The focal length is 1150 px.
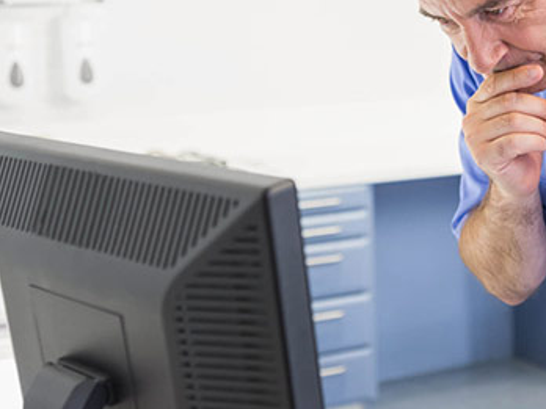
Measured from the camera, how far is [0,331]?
7.07ft

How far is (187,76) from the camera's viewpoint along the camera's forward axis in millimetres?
4070

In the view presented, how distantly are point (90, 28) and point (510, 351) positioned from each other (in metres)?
2.02

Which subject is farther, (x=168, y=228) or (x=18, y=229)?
(x=18, y=229)

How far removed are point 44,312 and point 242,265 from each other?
0.99 ft

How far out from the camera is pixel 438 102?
453 centimetres

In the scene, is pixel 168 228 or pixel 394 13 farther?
pixel 394 13

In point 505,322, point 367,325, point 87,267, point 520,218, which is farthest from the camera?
point 505,322

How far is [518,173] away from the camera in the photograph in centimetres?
137

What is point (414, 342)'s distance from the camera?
4307 mm

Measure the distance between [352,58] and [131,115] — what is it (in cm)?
89

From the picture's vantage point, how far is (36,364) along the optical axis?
1.05 meters

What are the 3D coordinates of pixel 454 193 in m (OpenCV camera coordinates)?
(0.67, -0.04, 4.26)

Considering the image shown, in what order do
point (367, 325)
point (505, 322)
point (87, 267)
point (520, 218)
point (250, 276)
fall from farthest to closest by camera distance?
point (505, 322)
point (367, 325)
point (520, 218)
point (87, 267)
point (250, 276)

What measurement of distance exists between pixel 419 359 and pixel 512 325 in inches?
16.2

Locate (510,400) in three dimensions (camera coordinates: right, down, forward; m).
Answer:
(0.83, 0.69, 3.99)

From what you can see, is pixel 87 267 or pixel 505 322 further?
pixel 505 322

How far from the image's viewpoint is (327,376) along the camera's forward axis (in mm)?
3660

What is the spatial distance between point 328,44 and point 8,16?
46.3 inches

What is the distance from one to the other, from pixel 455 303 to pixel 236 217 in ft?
12.0

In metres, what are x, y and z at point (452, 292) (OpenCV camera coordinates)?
(0.68, 0.33, 4.33)

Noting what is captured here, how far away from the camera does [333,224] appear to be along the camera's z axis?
3630 mm

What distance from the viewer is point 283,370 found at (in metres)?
0.77
